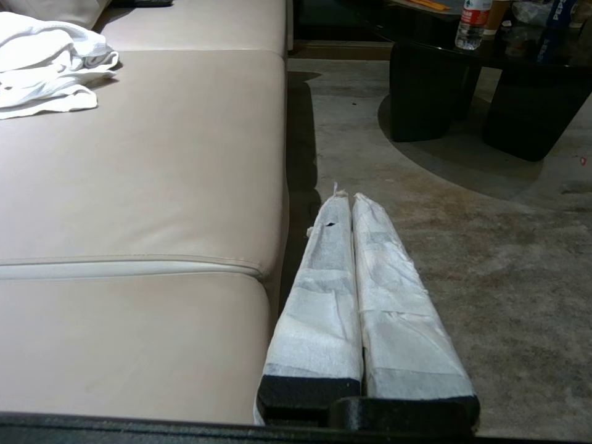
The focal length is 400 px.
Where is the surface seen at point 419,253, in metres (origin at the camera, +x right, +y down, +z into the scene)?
(0.324, 0.084, 1.041)

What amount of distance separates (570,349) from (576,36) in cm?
91.8

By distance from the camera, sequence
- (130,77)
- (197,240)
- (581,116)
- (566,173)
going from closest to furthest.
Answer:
(197,240) < (130,77) < (566,173) < (581,116)

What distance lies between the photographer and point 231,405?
1.007ft

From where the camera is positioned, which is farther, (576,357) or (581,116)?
(581,116)

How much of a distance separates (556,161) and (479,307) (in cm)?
80.0

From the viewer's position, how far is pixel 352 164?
4.484ft

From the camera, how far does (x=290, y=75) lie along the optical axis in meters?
1.969

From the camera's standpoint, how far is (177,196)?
0.512 m

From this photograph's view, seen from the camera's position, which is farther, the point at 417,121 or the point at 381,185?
the point at 417,121

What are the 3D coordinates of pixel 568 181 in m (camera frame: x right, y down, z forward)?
(0.907, -0.134, 1.289)

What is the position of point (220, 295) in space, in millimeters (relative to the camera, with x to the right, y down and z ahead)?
(-73, 71, 391)

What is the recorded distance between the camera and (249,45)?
1.026 metres

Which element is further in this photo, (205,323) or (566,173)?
(566,173)

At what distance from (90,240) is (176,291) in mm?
133

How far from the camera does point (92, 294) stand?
38.8cm

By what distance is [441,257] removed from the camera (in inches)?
40.62

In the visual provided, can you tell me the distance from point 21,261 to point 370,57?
2115 millimetres

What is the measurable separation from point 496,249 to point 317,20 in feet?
6.410

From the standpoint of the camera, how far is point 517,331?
0.863m

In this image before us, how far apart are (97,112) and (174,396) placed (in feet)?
1.781

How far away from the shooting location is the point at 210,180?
54.2 centimetres

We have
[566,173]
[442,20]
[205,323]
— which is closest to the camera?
[205,323]
